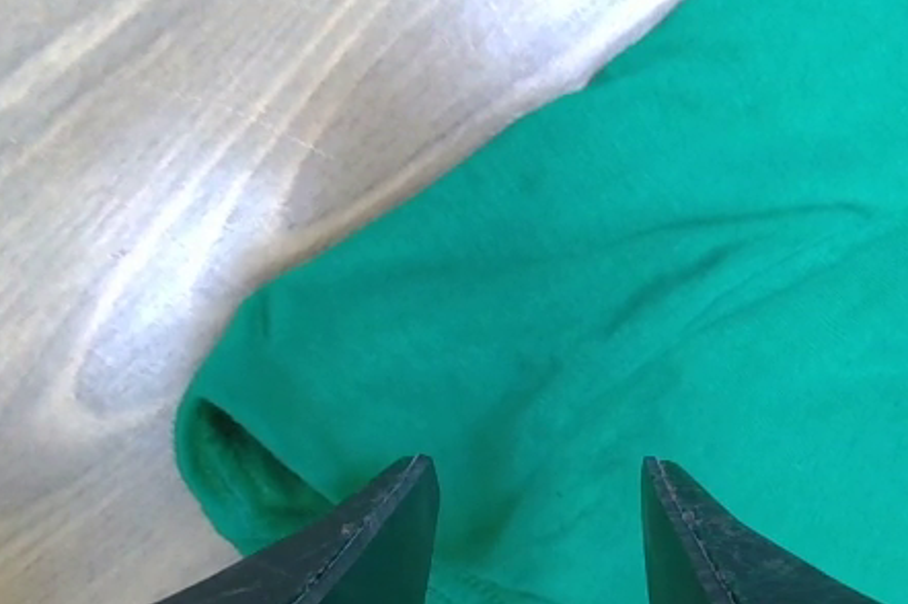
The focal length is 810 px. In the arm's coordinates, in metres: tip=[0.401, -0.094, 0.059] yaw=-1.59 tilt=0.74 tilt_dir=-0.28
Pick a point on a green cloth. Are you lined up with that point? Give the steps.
Green cloth: at (857, 251)
Spot straight below the gripper: (506, 425)
Error right in the picture ~ 0.088 m
Error up in the picture ~ 0.039 m
Picture right, in the arm's axes = (cos(yaw), sin(yaw)) = (cos(-1.59), sin(-1.59)) = (-0.019, -1.000)
Picture up, in the arm's axes = (-sin(yaw), cos(yaw)) = (1.000, -0.019)
Move = error right * picture right + error up * picture up = 0.088 * (-0.019, -1.000) + 0.039 * (1.000, -0.019) = (0.037, -0.089) m
Target = tip + move = (0.401, -0.094) + (0.037, -0.089) = (0.438, -0.183) m
Distance to move = sqrt(0.037**2 + (-0.089)**2) = 0.096 m
Lined up (within 0.02 m)? 0.096 >= 0.02, so no
